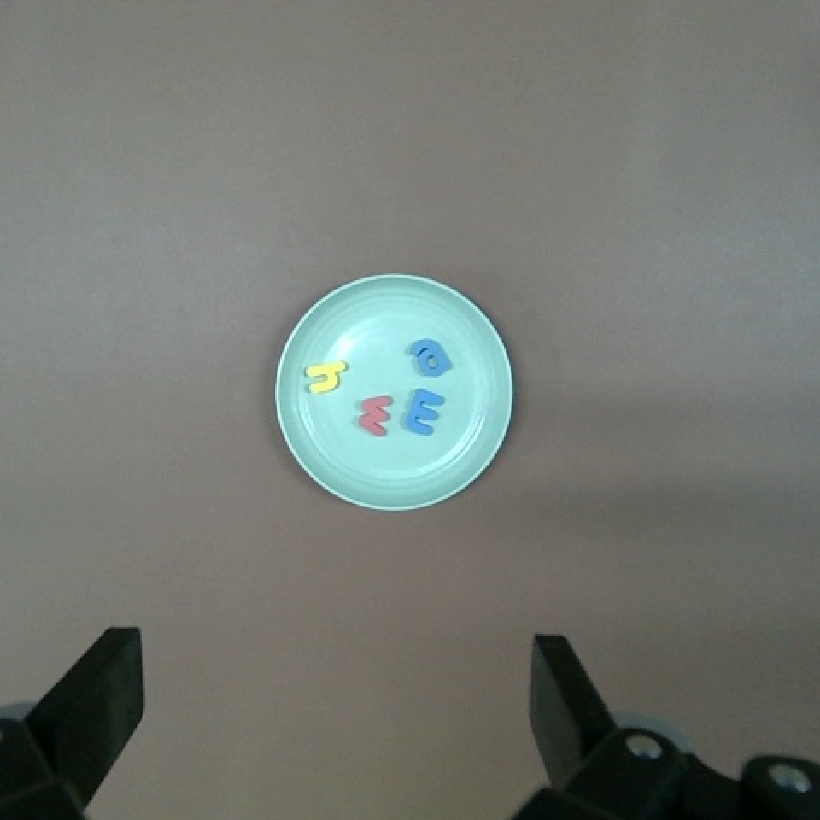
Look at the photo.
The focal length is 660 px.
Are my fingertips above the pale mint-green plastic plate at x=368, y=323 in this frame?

No.

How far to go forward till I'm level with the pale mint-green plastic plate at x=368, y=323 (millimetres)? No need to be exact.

Around 422 mm.

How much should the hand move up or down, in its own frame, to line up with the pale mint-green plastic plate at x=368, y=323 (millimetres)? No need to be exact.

Up by 107 mm.

